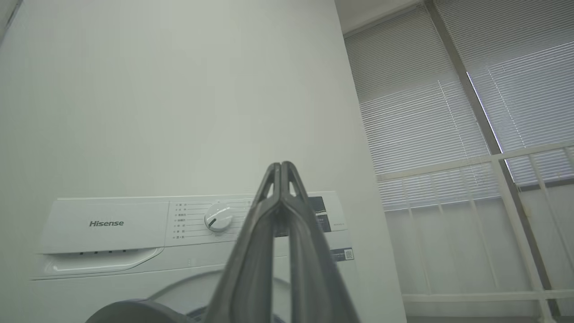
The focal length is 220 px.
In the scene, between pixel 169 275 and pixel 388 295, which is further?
pixel 388 295

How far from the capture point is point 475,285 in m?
1.489

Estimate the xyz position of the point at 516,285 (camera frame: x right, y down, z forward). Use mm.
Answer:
(1558, 882, 1377)

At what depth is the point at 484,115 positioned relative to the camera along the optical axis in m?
1.349

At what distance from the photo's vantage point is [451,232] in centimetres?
161.9

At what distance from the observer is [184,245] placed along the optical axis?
1.380 ft

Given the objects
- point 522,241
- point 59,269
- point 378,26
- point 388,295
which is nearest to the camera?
point 59,269

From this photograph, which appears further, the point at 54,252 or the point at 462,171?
the point at 462,171

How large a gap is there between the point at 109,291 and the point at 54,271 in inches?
3.68

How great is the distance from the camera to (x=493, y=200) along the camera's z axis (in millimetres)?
1540

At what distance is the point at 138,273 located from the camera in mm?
379

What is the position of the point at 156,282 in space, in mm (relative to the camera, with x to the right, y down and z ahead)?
(-226, 225, 383)

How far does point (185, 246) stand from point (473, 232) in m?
1.973

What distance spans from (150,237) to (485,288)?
2102 millimetres

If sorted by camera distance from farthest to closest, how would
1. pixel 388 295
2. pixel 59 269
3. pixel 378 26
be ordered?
pixel 378 26
pixel 388 295
pixel 59 269

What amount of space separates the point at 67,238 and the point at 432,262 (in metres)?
2.075

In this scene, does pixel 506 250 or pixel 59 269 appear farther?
pixel 506 250

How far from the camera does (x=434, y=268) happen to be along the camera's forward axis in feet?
5.338

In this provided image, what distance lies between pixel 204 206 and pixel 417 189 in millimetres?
1825

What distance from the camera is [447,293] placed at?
1560mm

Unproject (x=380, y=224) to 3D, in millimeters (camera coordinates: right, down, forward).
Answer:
(546, 402, 1261)

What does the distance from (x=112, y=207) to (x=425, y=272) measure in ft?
6.633

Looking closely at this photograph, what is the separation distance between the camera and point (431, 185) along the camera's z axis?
1743 mm
